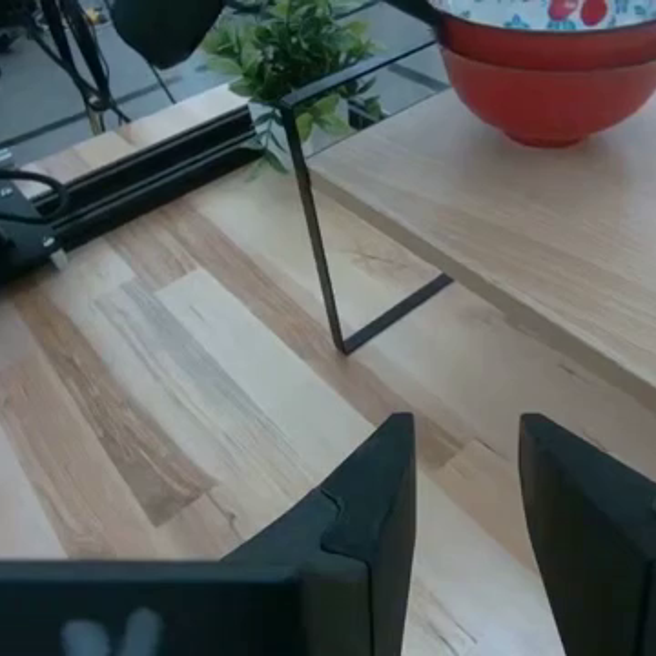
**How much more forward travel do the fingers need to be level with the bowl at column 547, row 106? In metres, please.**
0.177 m.

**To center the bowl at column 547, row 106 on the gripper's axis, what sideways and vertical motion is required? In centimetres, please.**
4.9 cm right, 5.7 cm up.

